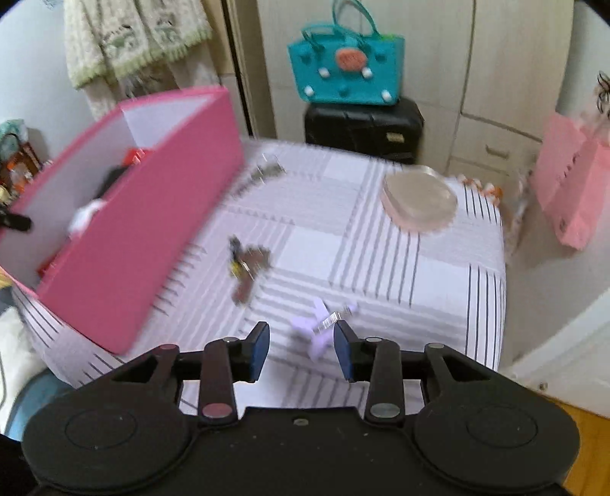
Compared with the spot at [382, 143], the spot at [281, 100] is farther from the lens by 0.211 m.
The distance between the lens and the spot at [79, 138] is 0.272 m.
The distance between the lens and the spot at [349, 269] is 0.253 m.
